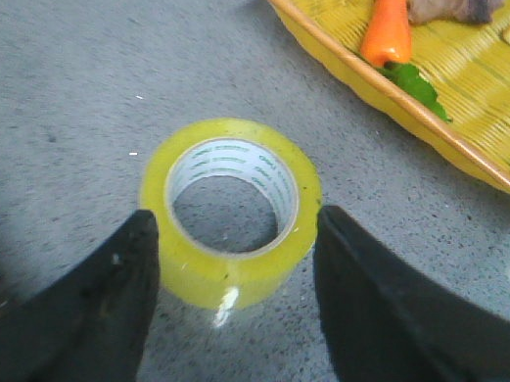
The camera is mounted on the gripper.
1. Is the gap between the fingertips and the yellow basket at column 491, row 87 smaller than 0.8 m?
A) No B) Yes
B) Yes
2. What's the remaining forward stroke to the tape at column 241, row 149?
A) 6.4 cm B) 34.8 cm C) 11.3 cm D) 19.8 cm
D) 19.8 cm
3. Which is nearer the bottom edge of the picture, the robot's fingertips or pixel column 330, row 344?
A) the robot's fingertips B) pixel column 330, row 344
B) pixel column 330, row 344
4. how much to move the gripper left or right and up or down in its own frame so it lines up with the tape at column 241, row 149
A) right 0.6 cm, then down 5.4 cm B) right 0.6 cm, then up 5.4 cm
A) right 0.6 cm, then down 5.4 cm
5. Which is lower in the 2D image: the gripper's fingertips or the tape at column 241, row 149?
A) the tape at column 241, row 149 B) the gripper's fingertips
B) the gripper's fingertips
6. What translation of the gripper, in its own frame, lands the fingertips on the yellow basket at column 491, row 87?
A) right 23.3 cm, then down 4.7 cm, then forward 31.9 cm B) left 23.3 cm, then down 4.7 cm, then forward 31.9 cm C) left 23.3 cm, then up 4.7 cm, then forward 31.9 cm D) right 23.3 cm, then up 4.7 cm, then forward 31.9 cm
A) right 23.3 cm, then down 4.7 cm, then forward 31.9 cm
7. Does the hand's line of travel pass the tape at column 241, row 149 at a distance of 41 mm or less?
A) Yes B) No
B) No
